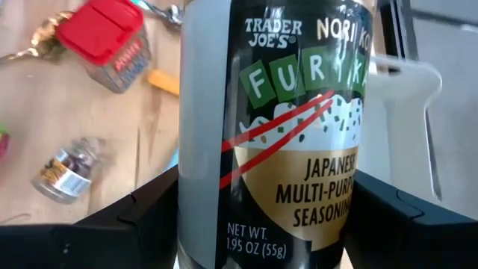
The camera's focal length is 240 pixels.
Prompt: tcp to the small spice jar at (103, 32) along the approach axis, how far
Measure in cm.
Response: Projected onto the approach axis, the distance from the fingertips to the small spice jar at (103, 32) comes to 12.8 cm.

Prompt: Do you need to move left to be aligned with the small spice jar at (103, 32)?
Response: yes

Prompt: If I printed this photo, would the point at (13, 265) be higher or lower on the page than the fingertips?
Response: In the photo, the point at (13, 265) appears lower than the fingertips.

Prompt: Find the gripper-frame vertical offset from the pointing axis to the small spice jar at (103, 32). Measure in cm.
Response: The up/down move of the end effector in its own frame that lines it up with the small spice jar at (103, 32) is 6.4 cm up.

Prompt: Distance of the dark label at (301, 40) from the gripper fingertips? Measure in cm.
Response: The separation between the fingertips and the dark label at (301, 40) measures 6.5 cm.

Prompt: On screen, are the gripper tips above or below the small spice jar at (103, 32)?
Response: In the image, the gripper tips are below the small spice jar at (103, 32).

